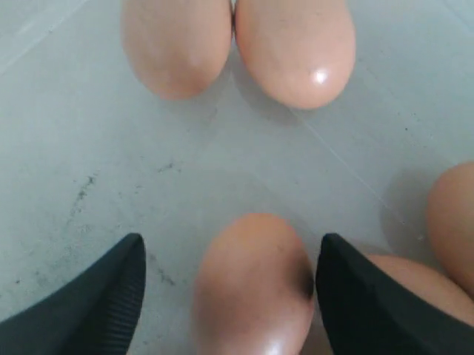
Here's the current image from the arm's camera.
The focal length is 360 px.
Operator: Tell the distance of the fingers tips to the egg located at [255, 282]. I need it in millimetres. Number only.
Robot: 14
